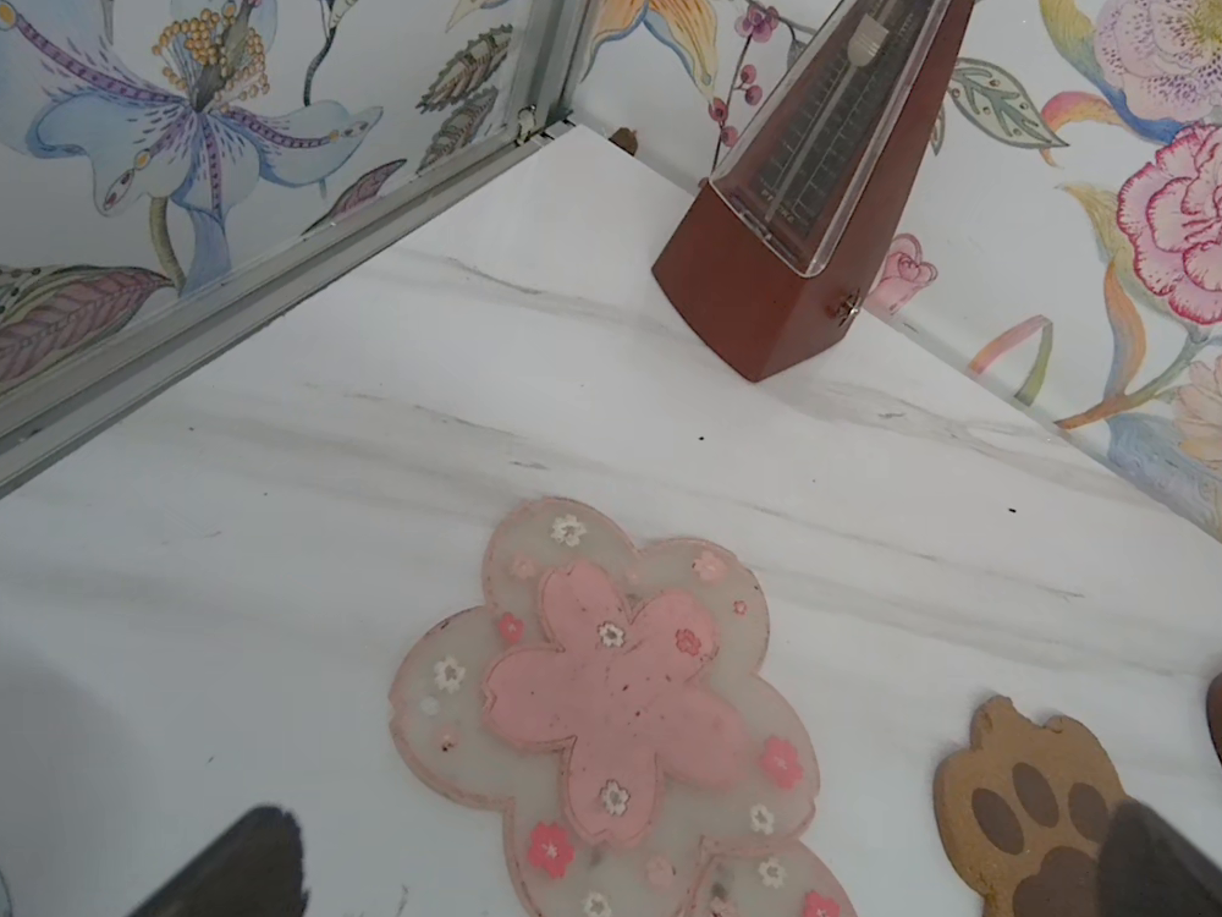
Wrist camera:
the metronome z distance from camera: 0.426 metres
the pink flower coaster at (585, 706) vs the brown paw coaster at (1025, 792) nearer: the pink flower coaster
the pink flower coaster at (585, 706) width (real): 0.138 metres
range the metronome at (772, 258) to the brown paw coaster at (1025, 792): 0.255 metres
